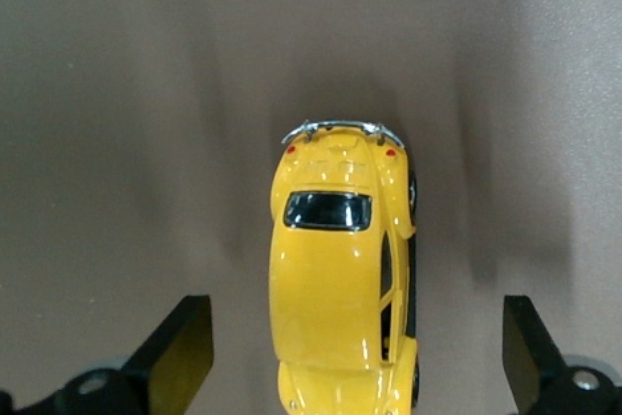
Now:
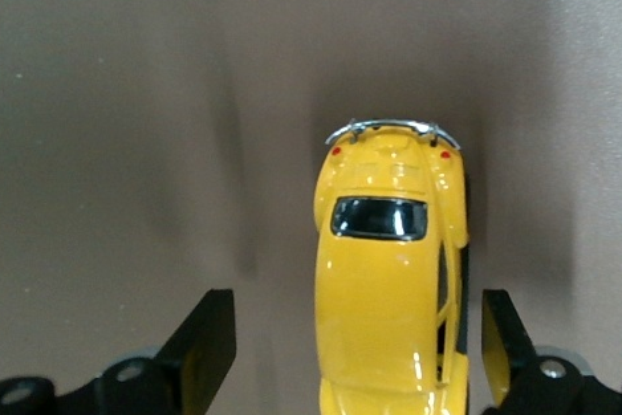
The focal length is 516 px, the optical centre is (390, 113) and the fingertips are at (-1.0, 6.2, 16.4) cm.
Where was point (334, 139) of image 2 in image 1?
[290, 139]
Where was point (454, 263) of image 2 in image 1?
[398, 251]
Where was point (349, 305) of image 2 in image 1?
[301, 292]
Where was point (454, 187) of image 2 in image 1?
[398, 182]
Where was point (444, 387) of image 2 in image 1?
[391, 366]
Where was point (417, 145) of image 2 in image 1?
[365, 144]
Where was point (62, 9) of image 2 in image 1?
[50, 8]
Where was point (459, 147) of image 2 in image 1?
[404, 146]
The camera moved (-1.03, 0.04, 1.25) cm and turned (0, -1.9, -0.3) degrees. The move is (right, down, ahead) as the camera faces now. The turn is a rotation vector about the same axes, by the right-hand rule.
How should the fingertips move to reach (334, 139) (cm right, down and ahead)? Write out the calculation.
In image 1: (290, 139)
Lens distortion: small
Corrected for the turn = (290, 139) rotated by (0, 1.9, 0.3) degrees = (308, 138)
Disparity in x = 308 - 334 = -26 px
Pixels from centre = 308 - 390 = -82 px
Depth = (focal length * move right - pixels from centre * move ahead) / disparity = (516 * (-1.03) - (-82) * 1.25) / (-26) = (-531.48 - (-102.5)) / (-26) = -428.98 / (-26) = 16.5 cm
Right of the camera = (x - centre x) * depth / focal length = (334 - 390) * 16.5 / 516 = -1.8 cm
Down from the camera = (y - centre y) * depth / focal length = (139 - 113) * 16.5 / 516 = 0.8 cm
Offset = (right, down, depth) - fingertips = (-1.8, 0.8, 16.5) - (-1.0, 6.2, 16.4) = (-0.8, -5.4, 0.1) cm
Would closing now pinch that exact spot? no
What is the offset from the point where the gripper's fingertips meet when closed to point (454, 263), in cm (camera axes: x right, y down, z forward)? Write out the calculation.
In image 1: (398, 251)
Lens distortion: small
Corrected for the turn = (398, 251) rotated by (0, 1.9, 0.3) degrees = (414, 251)
Disparity in x = 414 - 454 = -40 px
Pixels from centre = 414 - 390 = 24 px
Depth = (focal length * move right - pixels from centre * move ahead) / disparity = (516 * (-1.03) - 24 * 1.25) / (-40) = (-531.48 - 30) / (-40) = -561.48 / (-40) = 14.0 cm
Right of the camera = (x - centre x) * depth / focal length = (454 - 390) * 14.0 / 516 = 1.7 cm
Down from the camera = (y - centre y) * depth / focal length = (263 - 113) * 14.0 / 516 = 4.1 cm
Offset = (right, down, depth) - fingertips = (1.7, 4.1, 14.0) - (-1.0, 6.2, 16.4) = (2.7, -2.1, -2.4) cm
Would closing now pinch that exact spot? no
